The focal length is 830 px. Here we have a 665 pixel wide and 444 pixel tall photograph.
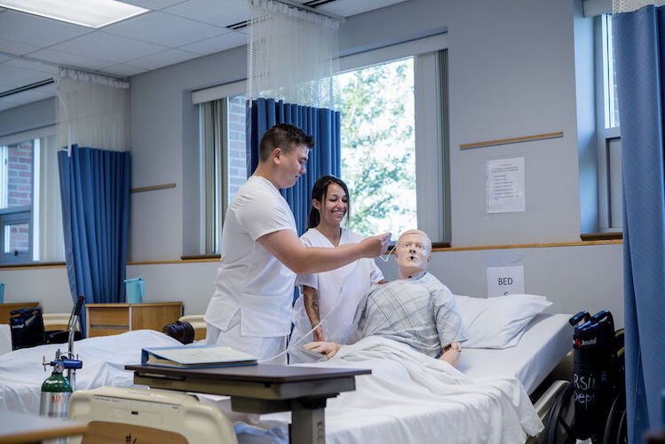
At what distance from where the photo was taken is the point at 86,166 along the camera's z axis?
21.0 feet

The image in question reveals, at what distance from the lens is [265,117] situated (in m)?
4.64

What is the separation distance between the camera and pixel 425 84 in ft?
16.5

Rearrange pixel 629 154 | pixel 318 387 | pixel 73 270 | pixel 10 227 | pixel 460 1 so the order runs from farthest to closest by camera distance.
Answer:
pixel 10 227
pixel 73 270
pixel 460 1
pixel 629 154
pixel 318 387

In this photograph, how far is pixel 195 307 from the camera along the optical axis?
241 inches

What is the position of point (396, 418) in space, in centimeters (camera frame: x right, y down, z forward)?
(20, 61, 258)

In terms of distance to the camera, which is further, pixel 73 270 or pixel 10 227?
pixel 10 227

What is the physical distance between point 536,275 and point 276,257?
181cm

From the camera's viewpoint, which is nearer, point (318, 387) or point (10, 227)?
point (318, 387)

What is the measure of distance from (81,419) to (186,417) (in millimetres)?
449

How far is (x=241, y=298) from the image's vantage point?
3.04 m

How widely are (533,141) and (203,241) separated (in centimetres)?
292

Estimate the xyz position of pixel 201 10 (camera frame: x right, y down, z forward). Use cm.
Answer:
(-80, -130, 509)

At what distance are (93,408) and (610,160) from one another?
118 inches

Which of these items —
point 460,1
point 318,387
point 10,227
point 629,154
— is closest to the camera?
point 318,387

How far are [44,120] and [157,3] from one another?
2965mm

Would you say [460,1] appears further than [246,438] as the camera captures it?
Yes

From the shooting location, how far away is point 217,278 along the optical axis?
10.2 ft

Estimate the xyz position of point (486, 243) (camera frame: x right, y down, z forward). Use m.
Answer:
(0.84, 0.12, 4.50)

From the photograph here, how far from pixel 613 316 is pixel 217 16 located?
299cm

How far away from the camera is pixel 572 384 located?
11.1 ft

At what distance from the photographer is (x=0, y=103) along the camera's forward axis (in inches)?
299

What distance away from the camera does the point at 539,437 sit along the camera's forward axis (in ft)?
10.7
